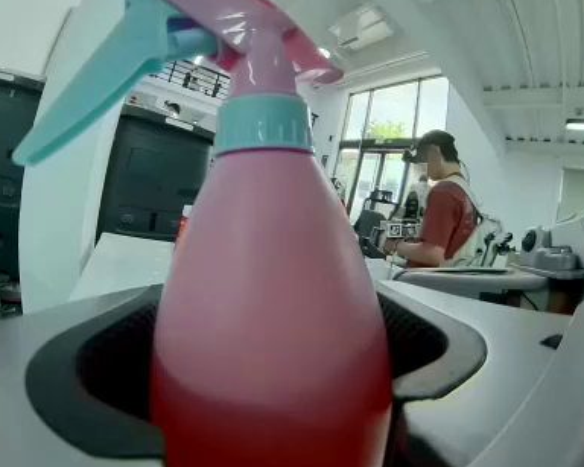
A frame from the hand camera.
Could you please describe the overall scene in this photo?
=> A pink spray bottle with a light teal collar and trigger fills the foreground, in front of some dark and pale surfaces. Behind it is a bright white room with tall windows, where a person in a dark cap and a reddish shirt stands near some equipment.
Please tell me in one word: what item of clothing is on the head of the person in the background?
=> Cap
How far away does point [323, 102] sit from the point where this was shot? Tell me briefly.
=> The camera sees point [323, 102] at a depth of 21 ft.
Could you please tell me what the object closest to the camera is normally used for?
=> It is normally used for spraying liquid, such as water or a cleaning solution.
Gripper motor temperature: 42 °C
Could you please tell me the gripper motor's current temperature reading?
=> The gripper motor temperature is 42 °C.
